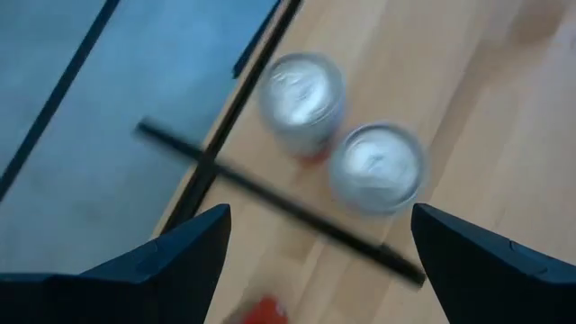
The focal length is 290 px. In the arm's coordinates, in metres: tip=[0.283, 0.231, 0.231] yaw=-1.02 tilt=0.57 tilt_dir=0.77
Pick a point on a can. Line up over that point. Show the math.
Can: at (301, 104)
Where the gripper would land: (327, 221)
Gap right in the picture ≈ -0.012 m
Gap up in the picture ≈ 0.074 m
Picture right, in the arm's axes = (cos(yaw), sin(yaw)) = (cos(-1.02), sin(-1.02)) = (0.523, -0.852)
Picture up, in the arm's axes = (-sin(yaw), cos(yaw)) = (0.852, 0.523)
Move = gap right · picture right + gap up · picture up = -0.012 · (0.523, -0.852) + 0.074 · (0.852, 0.523) = (0.057, 0.049) m
Goal = tip + move = (0.283, 0.231) + (0.057, 0.049) = (0.340, 0.280) m
Length of the move = √(0.057² + 0.049²) = 0.075 m
Lined up to begin with (within 0.02 m)? 0.075 ≥ 0.02, so no
